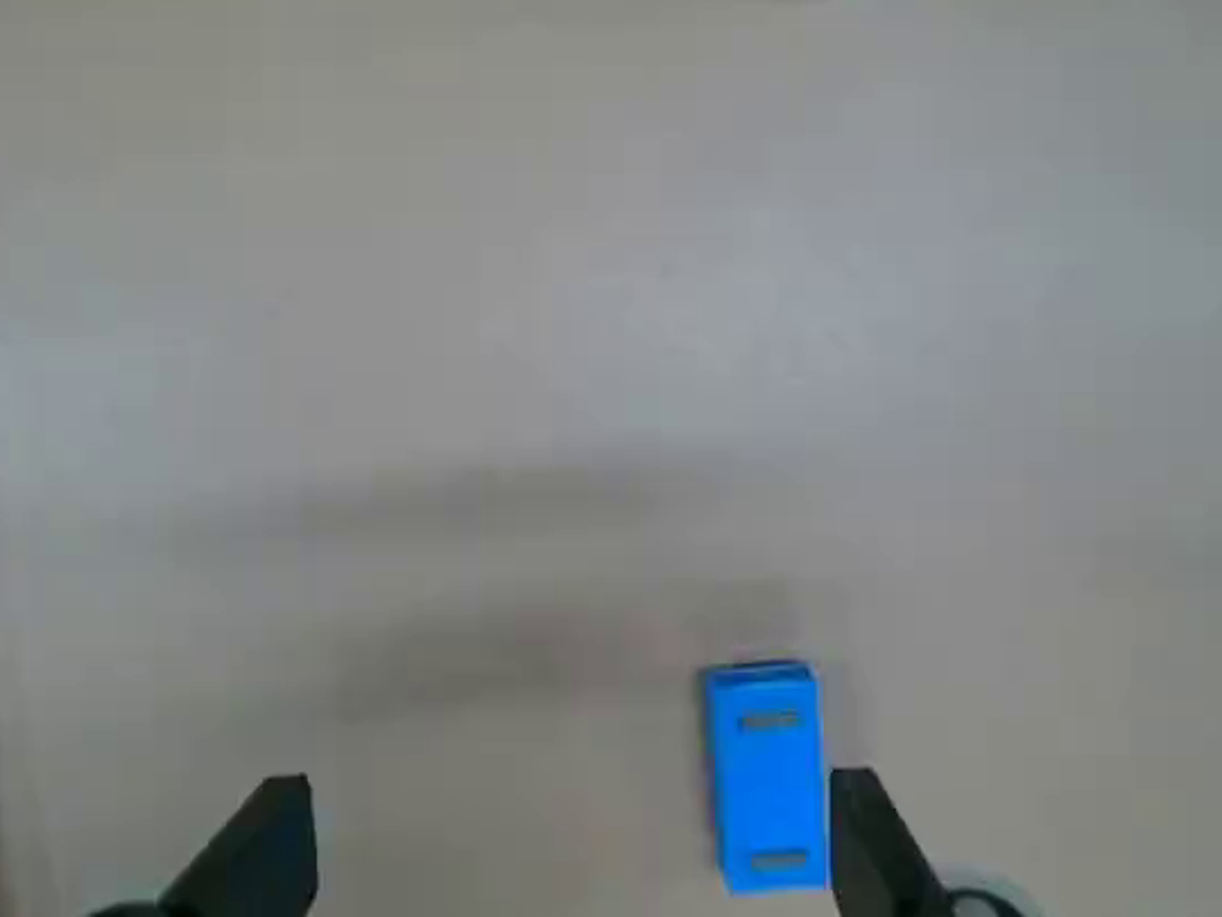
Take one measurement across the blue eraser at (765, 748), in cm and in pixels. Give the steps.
Real size ~ 11.2 cm
Edges: (758, 664), (777, 888)
Size in the image = sqrt((777 - 758)**2 + (888 - 664)**2) = 225 px
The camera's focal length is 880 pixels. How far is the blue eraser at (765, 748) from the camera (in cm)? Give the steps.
Depth = focal length * real size / size in the image = 880 * 11.2 / 225 = 43.8 cm
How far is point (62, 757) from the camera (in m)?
0.480
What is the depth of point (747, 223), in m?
0.445
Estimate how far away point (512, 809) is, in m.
0.473
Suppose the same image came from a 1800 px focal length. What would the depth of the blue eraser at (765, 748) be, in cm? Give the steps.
Depth = focal length * real size / size in the image = 1800 * 11.2 / 225 = 89.6 cm
